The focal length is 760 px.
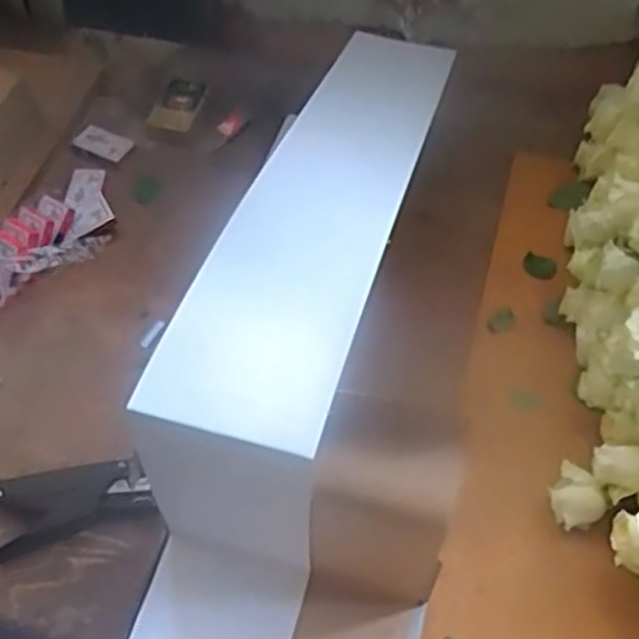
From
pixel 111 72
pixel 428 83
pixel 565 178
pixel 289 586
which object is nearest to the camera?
pixel 289 586

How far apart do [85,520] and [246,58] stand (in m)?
0.658

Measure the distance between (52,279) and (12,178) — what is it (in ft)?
0.433

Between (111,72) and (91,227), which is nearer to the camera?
(91,227)

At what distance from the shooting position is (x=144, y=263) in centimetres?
83.8

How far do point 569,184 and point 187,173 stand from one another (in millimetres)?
453

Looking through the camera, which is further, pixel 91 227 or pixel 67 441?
pixel 91 227

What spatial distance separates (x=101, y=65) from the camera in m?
1.033

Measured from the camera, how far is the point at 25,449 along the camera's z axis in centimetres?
70.4

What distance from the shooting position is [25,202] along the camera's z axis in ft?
2.704

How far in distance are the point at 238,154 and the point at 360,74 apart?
0.670 ft

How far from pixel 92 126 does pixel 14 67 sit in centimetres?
10.8

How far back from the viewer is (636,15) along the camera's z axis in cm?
90.1

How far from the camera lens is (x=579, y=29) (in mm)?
931

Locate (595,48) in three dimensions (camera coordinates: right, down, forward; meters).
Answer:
(0.337, -0.330, 0.943)

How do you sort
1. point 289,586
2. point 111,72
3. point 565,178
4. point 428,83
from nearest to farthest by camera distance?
1. point 289,586
2. point 428,83
3. point 565,178
4. point 111,72

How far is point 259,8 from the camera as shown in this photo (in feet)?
3.324

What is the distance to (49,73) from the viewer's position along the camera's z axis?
0.935 metres

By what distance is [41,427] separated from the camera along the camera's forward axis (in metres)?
0.715

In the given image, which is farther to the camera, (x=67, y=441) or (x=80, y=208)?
(x=80, y=208)

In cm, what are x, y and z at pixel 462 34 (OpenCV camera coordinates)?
(17.9, -35.6, 96.2)

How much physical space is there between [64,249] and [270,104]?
0.320 metres

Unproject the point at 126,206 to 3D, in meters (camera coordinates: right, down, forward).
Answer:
(-0.220, -0.129, 0.865)
